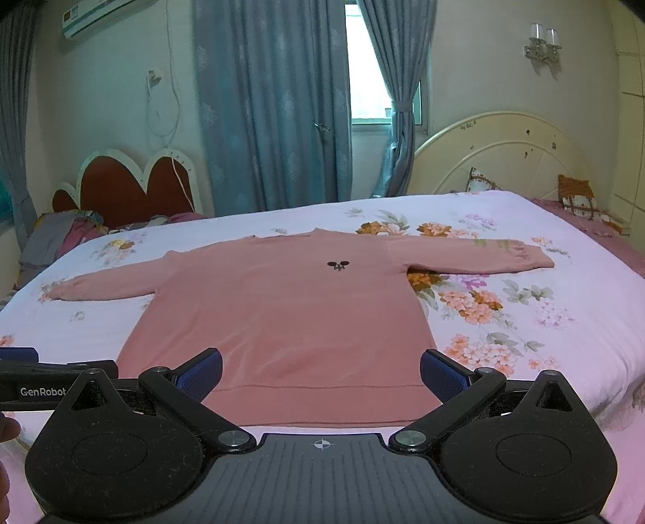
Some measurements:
- How far is the surface at (x=384, y=375) to the surface at (x=388, y=219)? Tell me briefly.
- Looks like 56.5 cm.
- between the surface at (x=388, y=219) and the surface at (x=274, y=180) which is further from camera
Answer in a sentence.
- The more distant is the surface at (x=274, y=180).
- I want the one farther from the camera, the surface at (x=259, y=53) or the surface at (x=356, y=306). Answer in a sentence.
- The surface at (x=259, y=53) is more distant.
- Guess how far the surface at (x=111, y=203) is from the lens. Answer in a sentence.
- The camera is 171.4 cm from the surface at (x=111, y=203).
- Compare the surface at (x=384, y=375) with the surface at (x=167, y=281): which one is closer to the camera? Answer in a sentence.
- I'd say the surface at (x=384, y=375).
- what is distance between the surface at (x=111, y=203) and the surface at (x=274, y=180)
Answer in a sentence.
- My estimate is 122.6 cm.
- Now find how far the surface at (x=356, y=306) is from the surface at (x=167, y=281). Tell me briefly.
- Somewhere around 42.1 cm.
